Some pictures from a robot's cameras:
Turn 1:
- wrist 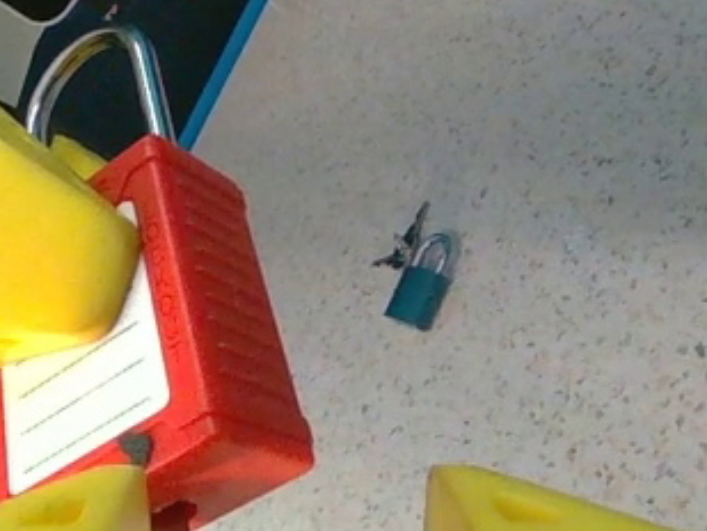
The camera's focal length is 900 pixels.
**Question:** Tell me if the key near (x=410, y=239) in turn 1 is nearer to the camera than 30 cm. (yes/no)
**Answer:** No

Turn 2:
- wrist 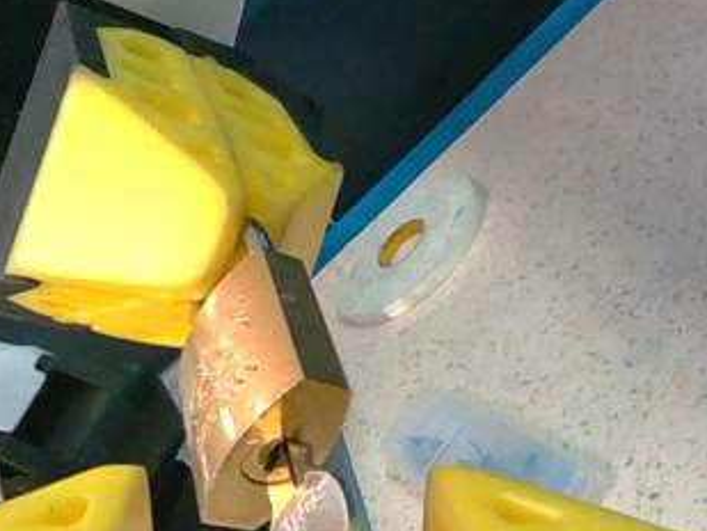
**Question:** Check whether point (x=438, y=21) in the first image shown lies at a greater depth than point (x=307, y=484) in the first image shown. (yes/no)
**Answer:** Yes

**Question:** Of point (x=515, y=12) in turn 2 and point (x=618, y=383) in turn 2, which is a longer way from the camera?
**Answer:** The more distant is point (x=515, y=12) in turn 2.

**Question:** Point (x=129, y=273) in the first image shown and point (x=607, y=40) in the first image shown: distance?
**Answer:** 30.4 cm

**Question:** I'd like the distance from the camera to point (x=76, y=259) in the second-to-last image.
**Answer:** 10.8 cm from the camera.

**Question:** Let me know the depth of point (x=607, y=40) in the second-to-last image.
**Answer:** 36.8 cm or so.

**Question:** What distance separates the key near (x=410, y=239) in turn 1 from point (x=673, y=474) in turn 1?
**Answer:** The distance is about 17.9 cm.

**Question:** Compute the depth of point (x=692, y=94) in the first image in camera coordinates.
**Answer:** Around 31.9 cm.

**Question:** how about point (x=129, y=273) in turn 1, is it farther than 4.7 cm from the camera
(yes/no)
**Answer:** Yes

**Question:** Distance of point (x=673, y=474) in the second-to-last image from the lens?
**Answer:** About 26.5 cm from the camera.

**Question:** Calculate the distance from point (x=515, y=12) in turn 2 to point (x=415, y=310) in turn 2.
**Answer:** That's roughly 30.9 cm.

